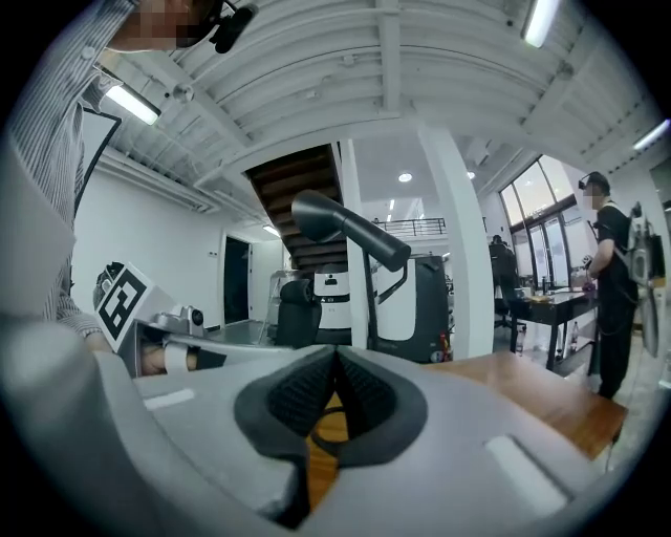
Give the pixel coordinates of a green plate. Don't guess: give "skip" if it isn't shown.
skip
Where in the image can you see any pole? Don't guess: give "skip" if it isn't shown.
361,305
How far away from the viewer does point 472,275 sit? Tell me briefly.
Close to 0.88 m.
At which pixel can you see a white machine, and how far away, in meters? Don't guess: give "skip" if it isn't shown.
408,298, 1.39 m
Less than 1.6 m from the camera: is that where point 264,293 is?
No
